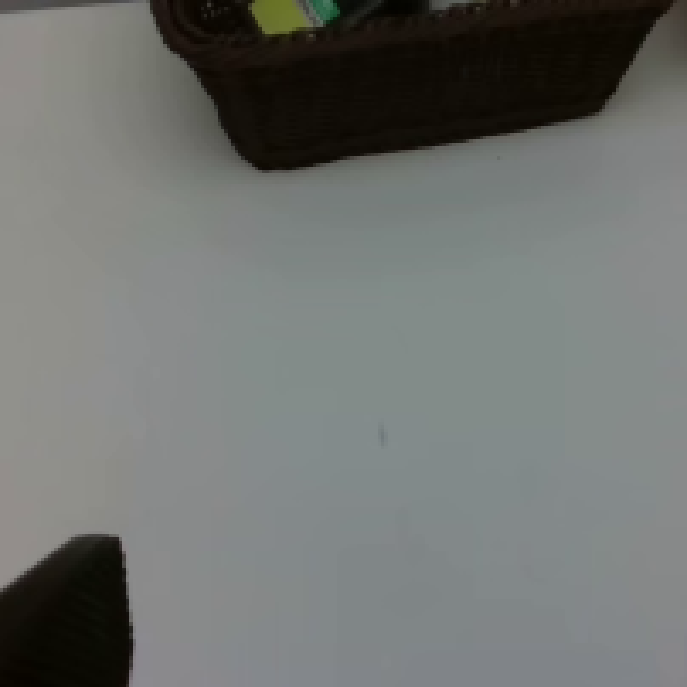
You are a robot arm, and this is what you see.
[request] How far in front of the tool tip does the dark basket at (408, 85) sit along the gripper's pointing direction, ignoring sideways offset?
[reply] 40.6 centimetres.
